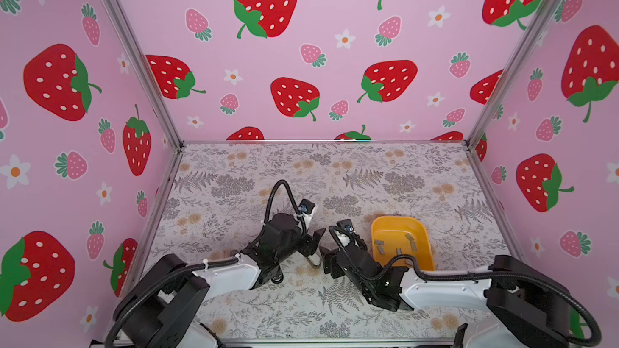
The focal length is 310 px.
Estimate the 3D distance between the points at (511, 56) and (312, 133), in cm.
71.7
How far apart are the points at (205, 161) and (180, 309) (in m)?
0.80
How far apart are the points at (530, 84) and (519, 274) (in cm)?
74.1
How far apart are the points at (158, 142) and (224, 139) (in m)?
0.24
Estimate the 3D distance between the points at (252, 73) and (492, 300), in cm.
91.5
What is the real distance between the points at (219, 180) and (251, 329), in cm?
52.5
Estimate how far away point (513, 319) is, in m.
0.44
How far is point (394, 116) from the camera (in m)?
1.19
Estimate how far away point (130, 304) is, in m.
0.46
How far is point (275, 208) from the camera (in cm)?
104.7
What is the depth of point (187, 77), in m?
1.05
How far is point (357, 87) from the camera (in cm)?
109.0
